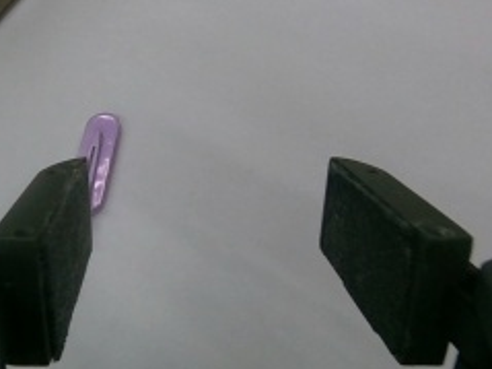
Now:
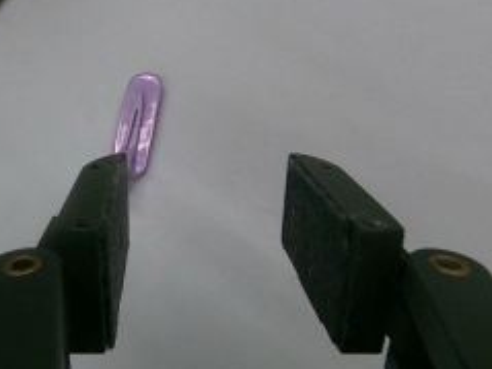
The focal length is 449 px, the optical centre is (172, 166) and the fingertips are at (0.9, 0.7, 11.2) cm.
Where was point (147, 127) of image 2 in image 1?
[105, 165]
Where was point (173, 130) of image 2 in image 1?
[131, 167]
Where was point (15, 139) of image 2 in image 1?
out of view
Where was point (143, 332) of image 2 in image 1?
out of view
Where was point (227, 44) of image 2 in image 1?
[183, 85]
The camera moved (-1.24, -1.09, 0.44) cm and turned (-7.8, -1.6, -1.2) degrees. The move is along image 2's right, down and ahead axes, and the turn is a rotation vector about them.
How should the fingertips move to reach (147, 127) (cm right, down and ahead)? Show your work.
Same point in image 1: (105, 165)
Lens distortion: small
Without the rotation = (105, 165) rotated by (7.8, 1.6, 1.2) degrees = (118, 102)
Shift in x = 118 - 147 = -29 px
Pixels from centre = 118 - 172 = -54 px
Depth = (focal length · move right - pixels from centre · move ahead) / shift = (449 · (-1.24) - (-54) · 0.44) / (-29) = (-556.76 - (-23.76)) / (-29) = -533 / (-29) = 18.4 cm
Right of the camera = (x - centre x) · depth / focal length = (147 - 172) · 18.4 / 449 = -1.0 cm
Down from the camera = (y - centre y) · depth / focal length = (127 - 166) · 18.4 / 449 = -1.6 cm
From the fingertips = (right, down, depth) - fingertips = (-1.0, -1.6, 18.4) - (0.9, 0.7, 11.2) = (-1.9, -2.3, 7.2) cm
Between the fingers? no
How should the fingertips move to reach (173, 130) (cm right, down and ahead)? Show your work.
Same point in image 1: (131, 167)
Lens distortion: small
Without the rotation = (131, 167) rotated by (7.8, 1.6, 1.2) degrees = (144, 105)
Shift in x = 144 - 173 = -29 px
Pixels from centre = 144 - 172 = -28 px
Depth = (focal length · move right - pixels from centre · move ahead) / shift = (449 · (-1.24) - (-28) · 0.44) / (-29) = (-556.76 - (-12.32)) / (-29) = -544.44 / (-29) = 18.8 cm
Right of the camera = (x - centre x) · depth / focal length = (173 - 172) · 18.8 / 449 = 0.0 cm
Down from the camera = (y - centre y) · depth / focal length = (130 - 166) · 18.8 / 449 = -1.5 cm
From the fingertips = (right, down, depth) - fingertips = (0.0, -1.5, 18.8) - (0.9, 0.7, 11.2) = (-0.9, -2.2, 7.6) cm
Between the fingers? no
